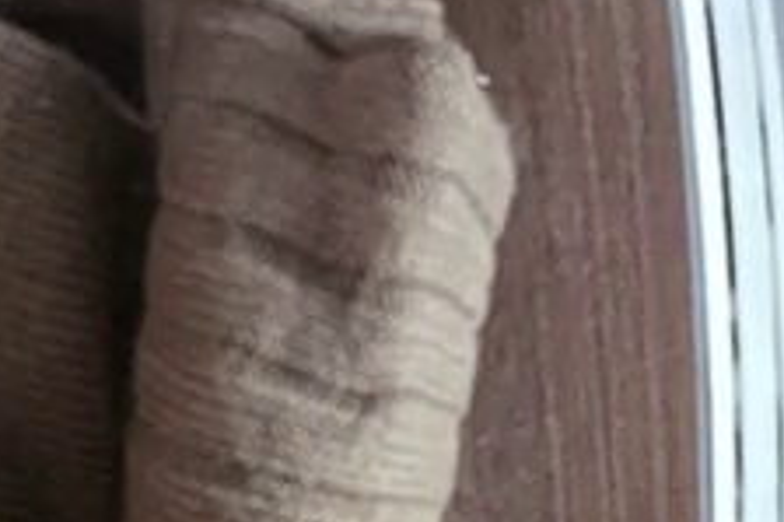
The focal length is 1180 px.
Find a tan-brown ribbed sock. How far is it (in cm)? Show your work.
Position in the image: (330, 145)
Edges: (129, 424), (457, 456)
Size in pixels = √((457 − 129)² + (456 − 424)²) = 330 px
True size ≈ 2.2 cm
Distance = focal length × true size / size in pixels = 1180 × 2.2 / 330 = 7.9 cm
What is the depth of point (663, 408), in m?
0.19
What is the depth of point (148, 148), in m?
0.10
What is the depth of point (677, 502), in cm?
18.8
